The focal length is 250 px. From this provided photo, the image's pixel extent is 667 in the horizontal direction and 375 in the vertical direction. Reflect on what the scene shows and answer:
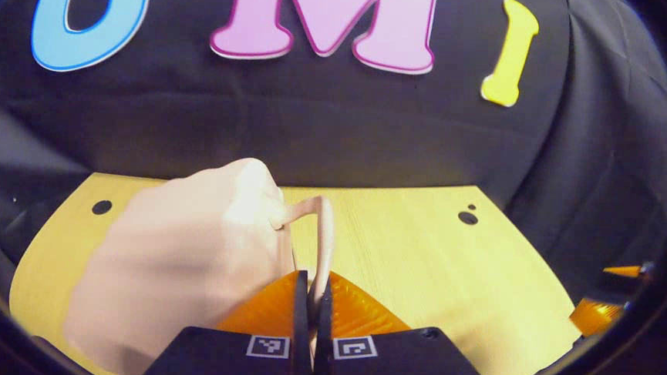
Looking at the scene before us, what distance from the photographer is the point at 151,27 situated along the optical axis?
0.213 metres

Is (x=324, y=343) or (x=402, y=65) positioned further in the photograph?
(x=402, y=65)

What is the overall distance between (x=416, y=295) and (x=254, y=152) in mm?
418

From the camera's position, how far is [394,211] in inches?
21.78

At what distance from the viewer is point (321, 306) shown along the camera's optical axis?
4.10 inches

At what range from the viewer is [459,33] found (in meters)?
0.320

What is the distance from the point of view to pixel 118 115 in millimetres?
302

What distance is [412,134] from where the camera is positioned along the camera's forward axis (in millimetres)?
469

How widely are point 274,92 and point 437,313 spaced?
1.630 ft

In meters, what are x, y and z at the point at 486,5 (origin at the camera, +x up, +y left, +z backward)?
(0.375, -0.311, -0.271)

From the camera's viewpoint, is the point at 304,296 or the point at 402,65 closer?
the point at 304,296

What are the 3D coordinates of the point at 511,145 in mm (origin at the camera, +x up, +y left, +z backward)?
(117, -511, -561)

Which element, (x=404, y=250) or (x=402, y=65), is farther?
(x=404, y=250)

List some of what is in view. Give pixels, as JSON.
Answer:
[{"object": "thin beige handle", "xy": [322, 237]}]

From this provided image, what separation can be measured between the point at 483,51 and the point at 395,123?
0.262 meters

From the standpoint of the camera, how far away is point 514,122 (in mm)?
503

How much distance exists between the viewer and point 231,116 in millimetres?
370

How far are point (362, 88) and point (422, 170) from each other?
0.278m
